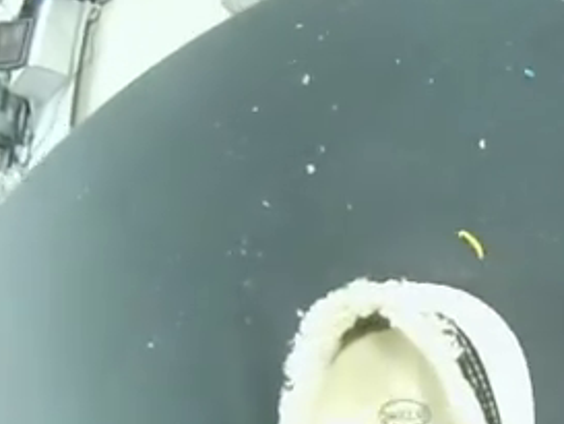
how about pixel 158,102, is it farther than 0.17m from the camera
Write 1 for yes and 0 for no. 1
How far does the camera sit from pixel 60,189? about 0.304m
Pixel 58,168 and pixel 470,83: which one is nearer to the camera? pixel 470,83
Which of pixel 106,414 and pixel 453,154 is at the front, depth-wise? pixel 453,154
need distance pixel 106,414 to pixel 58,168 about 0.181m
